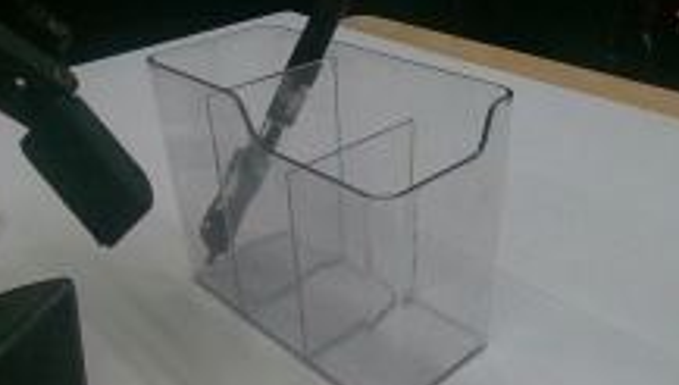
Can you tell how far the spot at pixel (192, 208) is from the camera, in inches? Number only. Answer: 10.9
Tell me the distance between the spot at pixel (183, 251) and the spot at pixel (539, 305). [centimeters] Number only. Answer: 16.8
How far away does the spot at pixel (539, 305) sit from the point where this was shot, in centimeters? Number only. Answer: 28.3
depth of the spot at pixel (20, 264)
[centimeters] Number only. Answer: 32.4
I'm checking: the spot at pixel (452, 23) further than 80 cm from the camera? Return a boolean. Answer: true
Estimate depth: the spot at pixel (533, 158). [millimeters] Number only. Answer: 407
